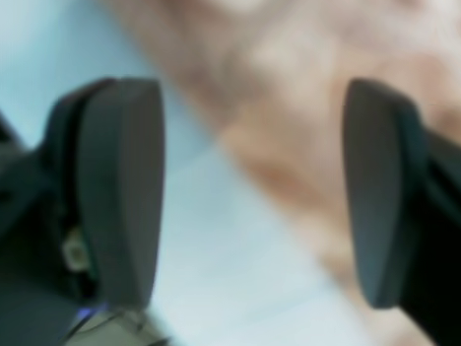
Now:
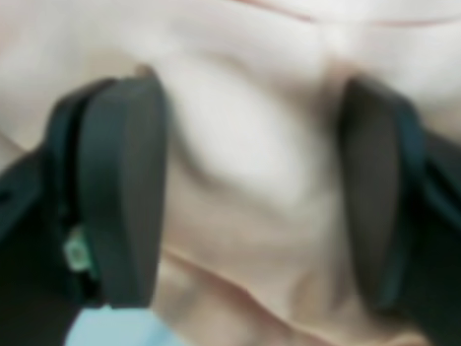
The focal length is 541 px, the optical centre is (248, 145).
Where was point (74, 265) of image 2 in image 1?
on the gripper
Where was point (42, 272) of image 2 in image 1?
on the gripper
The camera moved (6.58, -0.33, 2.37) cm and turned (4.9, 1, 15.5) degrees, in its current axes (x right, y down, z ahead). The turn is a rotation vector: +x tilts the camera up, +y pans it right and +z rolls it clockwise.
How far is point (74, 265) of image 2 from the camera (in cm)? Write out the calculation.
In image 1: it moves with the camera, so can't triangulate
Estimated depth: about 9.1 cm
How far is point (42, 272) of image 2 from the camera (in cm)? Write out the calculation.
In image 1: it moves with the camera, so can't triangulate
Estimated depth: about 8.4 cm
